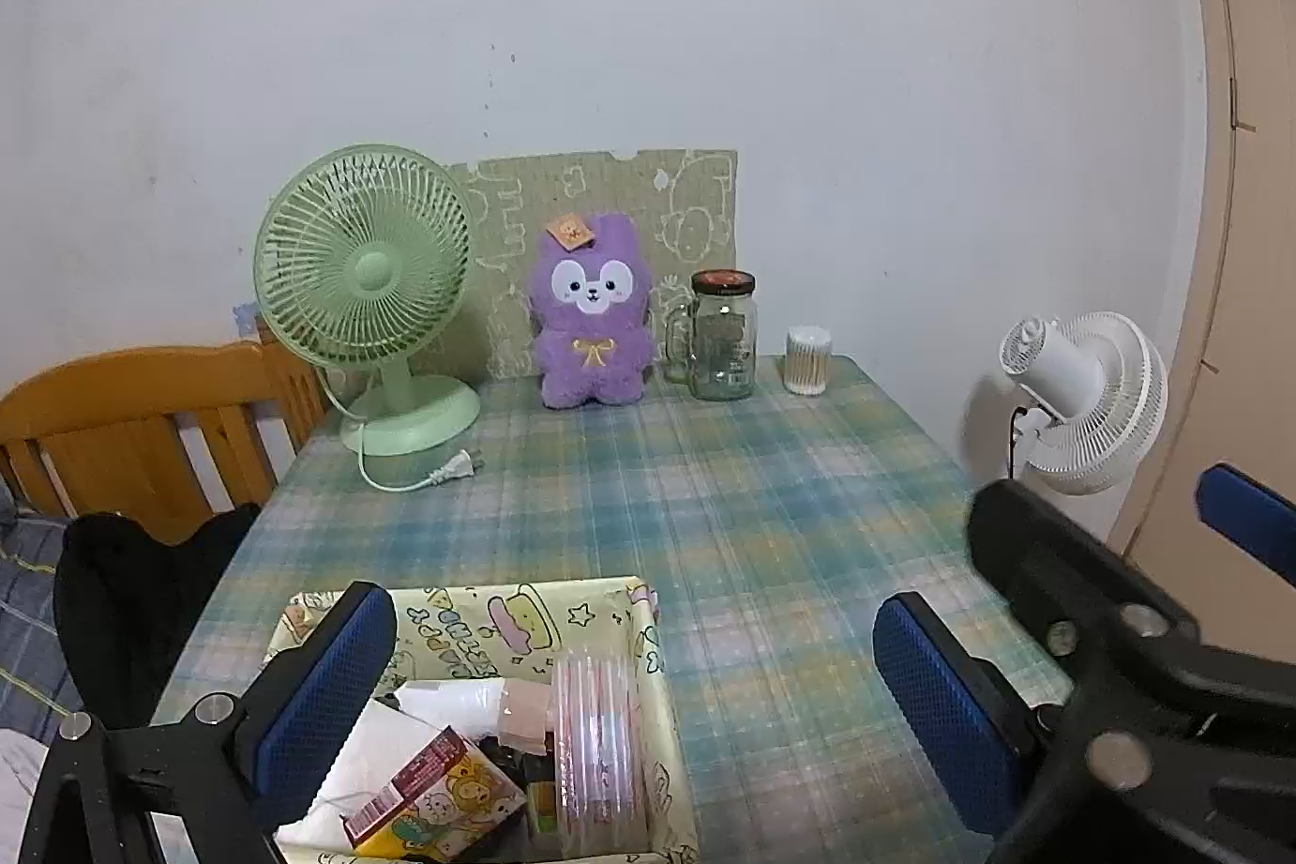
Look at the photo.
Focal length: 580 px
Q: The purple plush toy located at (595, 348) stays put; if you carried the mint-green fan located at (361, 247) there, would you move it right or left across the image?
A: right
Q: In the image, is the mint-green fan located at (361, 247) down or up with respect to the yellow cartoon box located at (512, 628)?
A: up
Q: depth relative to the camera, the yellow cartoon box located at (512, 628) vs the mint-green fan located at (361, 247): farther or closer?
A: closer
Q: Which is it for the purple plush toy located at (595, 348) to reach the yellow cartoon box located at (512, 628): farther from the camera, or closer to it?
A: closer
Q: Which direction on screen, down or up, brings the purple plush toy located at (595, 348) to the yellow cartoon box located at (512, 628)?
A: down
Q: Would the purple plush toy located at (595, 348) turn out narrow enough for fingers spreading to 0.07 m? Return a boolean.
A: false
